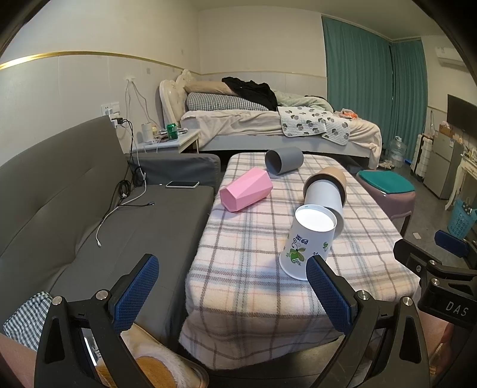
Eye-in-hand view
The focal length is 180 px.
Input: Which way would a fan aimed from the pink faceted cup at (x=246, y=189) at the tan cup at (x=328, y=176) push the air, right or left as seen by the camera?
Output: Right.
Input: Would a stick that only spans the distance from the camera to the phone be long enough to touch the dark grey cup at (x=283, y=161) from the camera?
Output: Yes.
Input: Would a hand coming straight in from the left edge of the frame pass the tan cup at (x=328, y=176)'s horizontal position before reaching the phone's?
Output: No.
Input: If a visual-servo error is the light grey cup at (x=325, y=200)'s pixel position minus the phone's, does the x part of that error point right or left?
Output: Right.
Input: Is it false that the tan cup at (x=328, y=176) is closer to the camera than the phone?
Output: No.
Input: If the picture were rotated 90 degrees to the left, would the light grey cup at (x=325, y=200) sit above or below the pink faceted cup at (x=246, y=189)?
Output: Above.
